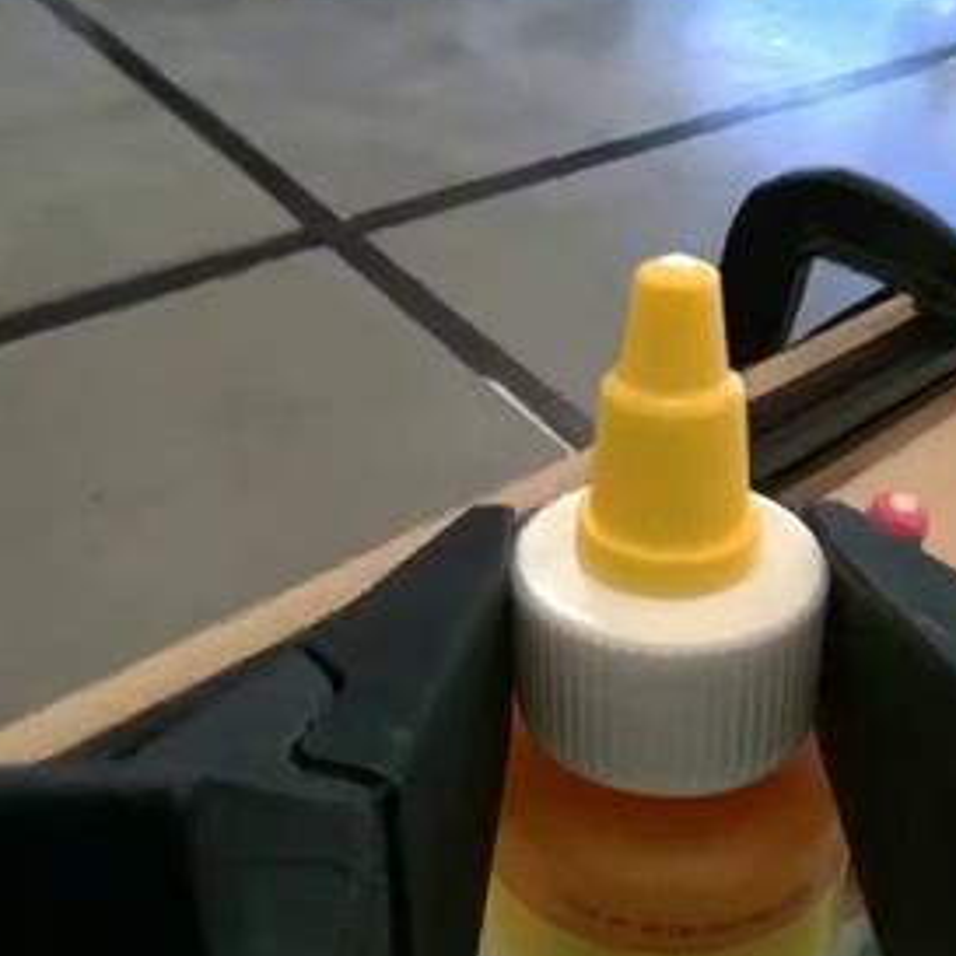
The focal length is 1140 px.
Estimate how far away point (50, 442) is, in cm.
146.2
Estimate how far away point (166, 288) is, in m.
1.77
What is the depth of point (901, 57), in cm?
296.1
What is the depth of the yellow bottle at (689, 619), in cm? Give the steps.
Real size ≈ 2.4 cm
Opposite edges: (520, 619), (817, 619)
Apparent size = 817 - 520 = 297 px
Depth = focal length × real size / apparent size = 1140 × 2.4 / 297 = 9.2 cm
